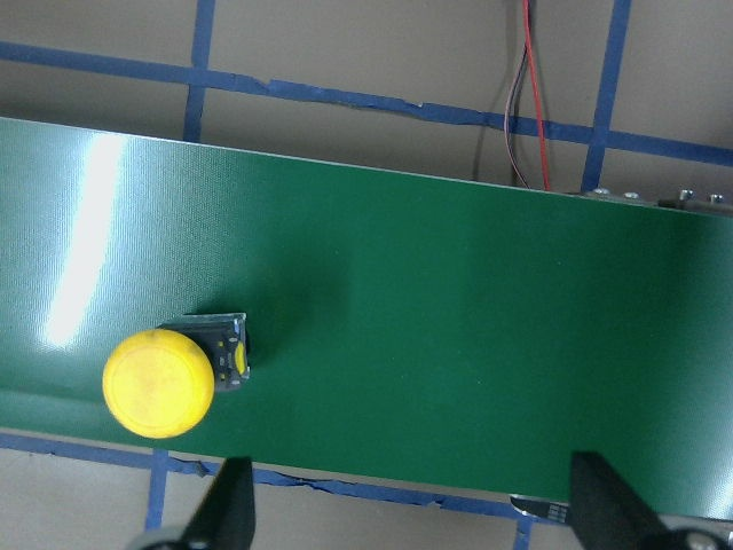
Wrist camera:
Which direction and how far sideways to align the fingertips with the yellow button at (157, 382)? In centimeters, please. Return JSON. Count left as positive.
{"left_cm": 9.3}

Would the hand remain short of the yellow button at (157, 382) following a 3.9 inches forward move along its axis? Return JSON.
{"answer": false}

